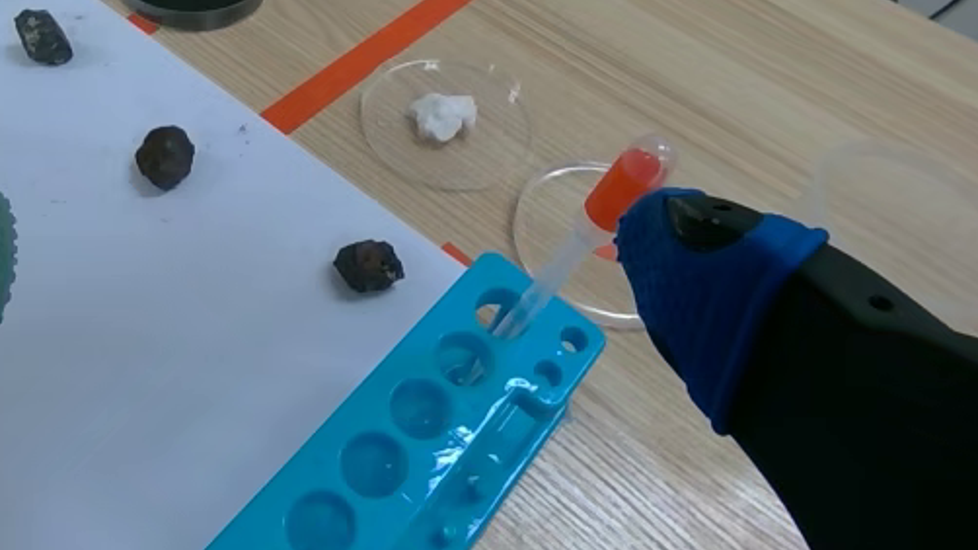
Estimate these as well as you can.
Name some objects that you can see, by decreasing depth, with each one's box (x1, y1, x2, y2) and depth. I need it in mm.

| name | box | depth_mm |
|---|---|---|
| clear petri dish | [360, 60, 532, 191] | 384 |
| white powder chunk | [407, 94, 477, 144] | 382 |
| dark rock | [14, 10, 72, 66] | 375 |
| clear petri dish | [512, 162, 643, 330] | 373 |
| dark rock | [134, 127, 195, 191] | 340 |
| dark rock | [333, 240, 405, 293] | 317 |

